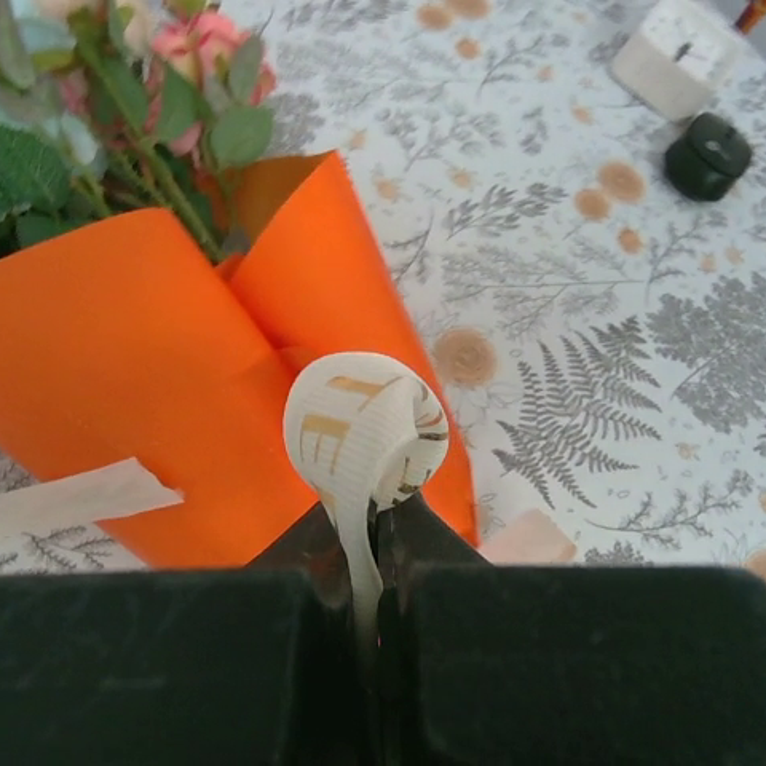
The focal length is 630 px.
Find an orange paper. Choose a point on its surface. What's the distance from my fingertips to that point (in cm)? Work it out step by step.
Where the fingertips would meet: pixel (377, 463), depth: about 14.9 cm
Orange paper: pixel (96, 350), depth: about 24.1 cm
Forward = object depth - fingertip depth = 24.1 - 14.9 = 9.2 cm
Right of the fingertips: about -10.8 cm
Down from the fingertips: about -3.2 cm
Straight-line distance = sqrt(forward^2 + right^2 + down^2) = sqrt(9.2^2 + (-10.8)^2 + (-3.2)^2) = 14.5 cm
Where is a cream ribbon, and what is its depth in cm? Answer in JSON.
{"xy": [366, 430], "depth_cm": 9.7}
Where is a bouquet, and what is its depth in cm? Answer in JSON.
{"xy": [78, 198], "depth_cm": 30.2}
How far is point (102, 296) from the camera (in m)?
0.239
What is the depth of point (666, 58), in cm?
49.8
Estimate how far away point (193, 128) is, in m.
0.335
